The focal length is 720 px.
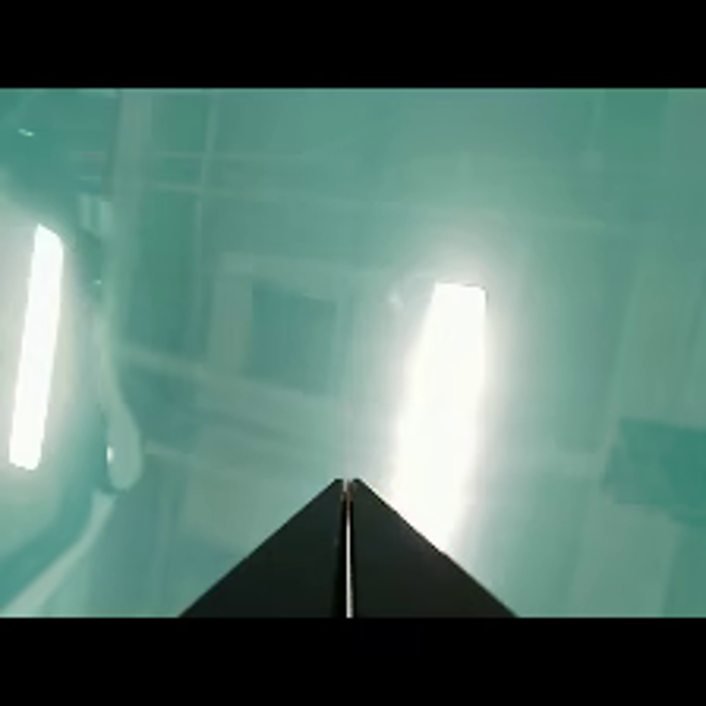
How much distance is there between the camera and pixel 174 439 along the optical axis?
1.274ft

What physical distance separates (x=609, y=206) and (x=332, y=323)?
0.418 ft

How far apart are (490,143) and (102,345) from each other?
0.23 metres

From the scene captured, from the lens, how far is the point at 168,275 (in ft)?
1.27

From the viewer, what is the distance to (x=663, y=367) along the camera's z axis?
273mm

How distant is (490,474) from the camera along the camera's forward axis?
30.6 cm

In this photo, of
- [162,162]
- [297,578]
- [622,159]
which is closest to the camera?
[297,578]

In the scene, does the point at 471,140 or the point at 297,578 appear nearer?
the point at 297,578

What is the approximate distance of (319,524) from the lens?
0.14m

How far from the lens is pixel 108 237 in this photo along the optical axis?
0.41 meters

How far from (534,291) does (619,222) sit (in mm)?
40

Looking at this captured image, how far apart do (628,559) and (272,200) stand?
22.5 centimetres

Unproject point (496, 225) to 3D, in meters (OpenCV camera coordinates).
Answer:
(0.079, -0.070, 0.302)

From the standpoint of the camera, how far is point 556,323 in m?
0.29

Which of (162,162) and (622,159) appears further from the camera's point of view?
(162,162)

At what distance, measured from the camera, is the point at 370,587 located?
0.399ft

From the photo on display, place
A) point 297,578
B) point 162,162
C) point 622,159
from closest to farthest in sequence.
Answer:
point 297,578 < point 622,159 < point 162,162

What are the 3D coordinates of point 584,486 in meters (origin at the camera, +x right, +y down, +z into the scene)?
(0.111, 0.038, 0.288)

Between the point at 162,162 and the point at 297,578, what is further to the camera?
the point at 162,162

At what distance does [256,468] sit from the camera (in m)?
0.36

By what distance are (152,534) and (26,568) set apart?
0.340 ft

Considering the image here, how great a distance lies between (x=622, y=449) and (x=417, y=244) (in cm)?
12.0

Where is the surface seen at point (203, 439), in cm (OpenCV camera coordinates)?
(-5.4, 2.5, 37.9)
